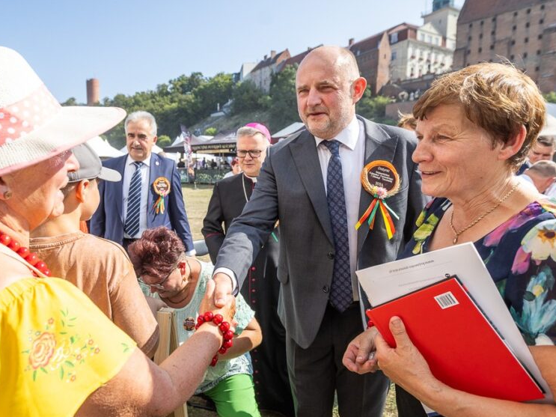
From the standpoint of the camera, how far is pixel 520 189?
1.46m

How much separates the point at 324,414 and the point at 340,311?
0.66 m

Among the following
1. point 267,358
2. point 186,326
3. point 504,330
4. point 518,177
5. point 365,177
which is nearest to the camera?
point 504,330

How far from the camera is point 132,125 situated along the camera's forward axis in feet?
16.2

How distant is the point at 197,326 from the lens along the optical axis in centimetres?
151

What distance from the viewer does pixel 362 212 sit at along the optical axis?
234 cm

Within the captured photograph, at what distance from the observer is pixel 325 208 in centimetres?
233

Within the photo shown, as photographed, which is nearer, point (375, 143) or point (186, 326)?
point (186, 326)

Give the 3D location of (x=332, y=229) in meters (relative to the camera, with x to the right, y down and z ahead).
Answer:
(0.30, 0.12, 2.35)

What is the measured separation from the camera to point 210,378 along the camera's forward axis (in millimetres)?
2716

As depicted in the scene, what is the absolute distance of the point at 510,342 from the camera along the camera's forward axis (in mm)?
1248

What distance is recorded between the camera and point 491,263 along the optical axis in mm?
1358

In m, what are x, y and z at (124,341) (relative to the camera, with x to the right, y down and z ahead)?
(-0.39, 0.34, 1.02)

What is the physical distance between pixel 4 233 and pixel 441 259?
1.19m

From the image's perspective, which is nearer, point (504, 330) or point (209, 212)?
point (504, 330)

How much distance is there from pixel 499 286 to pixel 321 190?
1.17m

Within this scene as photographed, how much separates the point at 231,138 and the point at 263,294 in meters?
18.8

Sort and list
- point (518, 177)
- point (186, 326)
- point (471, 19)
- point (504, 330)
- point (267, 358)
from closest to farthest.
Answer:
1. point (504, 330)
2. point (518, 177)
3. point (186, 326)
4. point (267, 358)
5. point (471, 19)

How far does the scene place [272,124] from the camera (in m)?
70.0

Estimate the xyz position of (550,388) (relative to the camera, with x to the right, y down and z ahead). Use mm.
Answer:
(751, 500, 1214)

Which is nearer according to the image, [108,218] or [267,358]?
[267,358]

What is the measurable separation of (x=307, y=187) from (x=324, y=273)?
48cm

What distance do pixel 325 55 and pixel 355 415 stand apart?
82.5 inches
